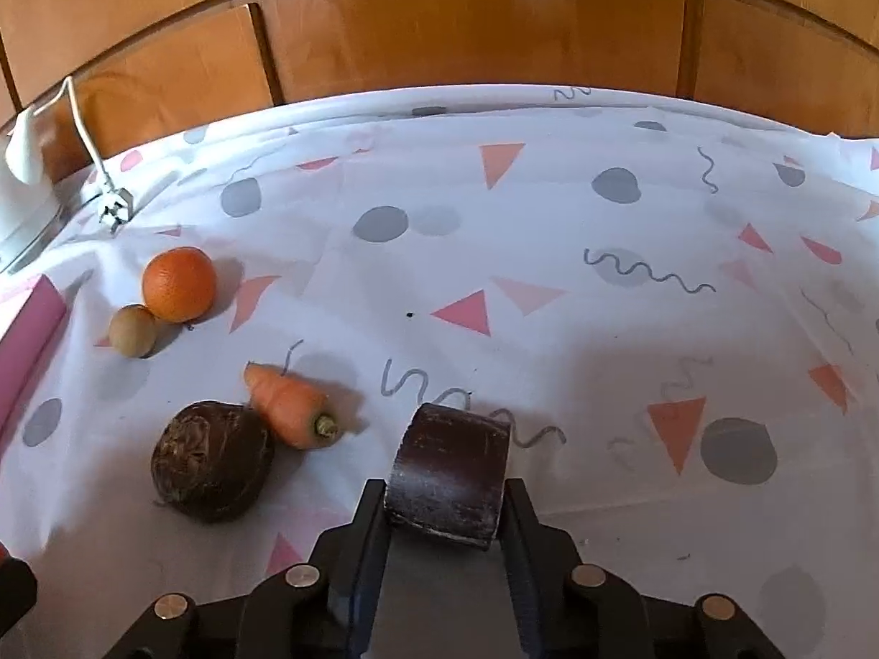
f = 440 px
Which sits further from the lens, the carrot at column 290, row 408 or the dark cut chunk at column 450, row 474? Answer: The carrot lies farther out.
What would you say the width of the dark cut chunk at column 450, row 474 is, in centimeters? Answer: 2.7 cm, roughly.
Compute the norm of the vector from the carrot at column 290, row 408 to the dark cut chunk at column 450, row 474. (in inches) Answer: The distance is about 2.4 in.
